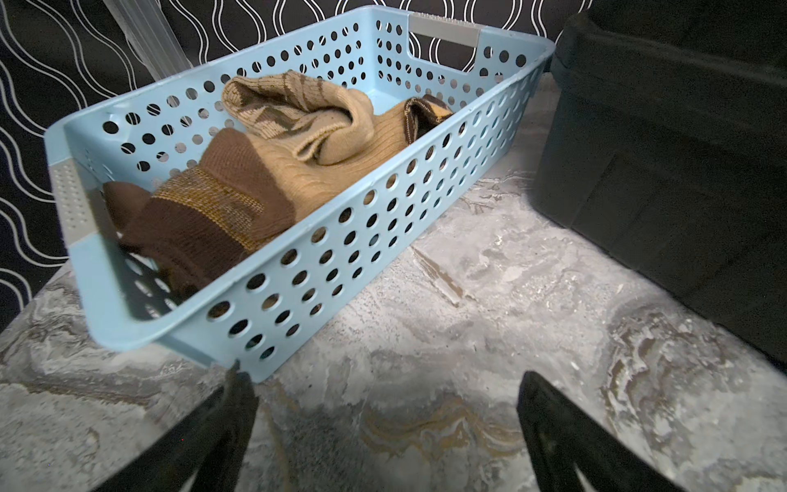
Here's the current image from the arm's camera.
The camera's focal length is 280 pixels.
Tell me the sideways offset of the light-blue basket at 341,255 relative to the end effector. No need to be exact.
2 cm to the left
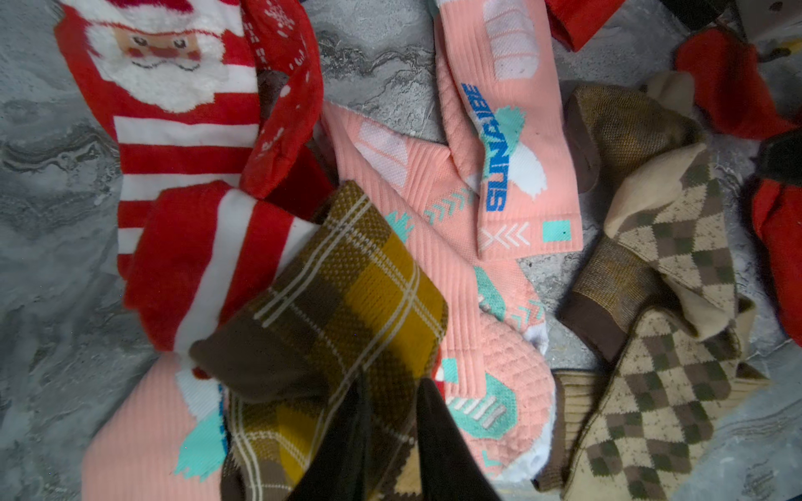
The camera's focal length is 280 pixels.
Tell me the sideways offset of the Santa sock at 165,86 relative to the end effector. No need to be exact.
13 cm to the left
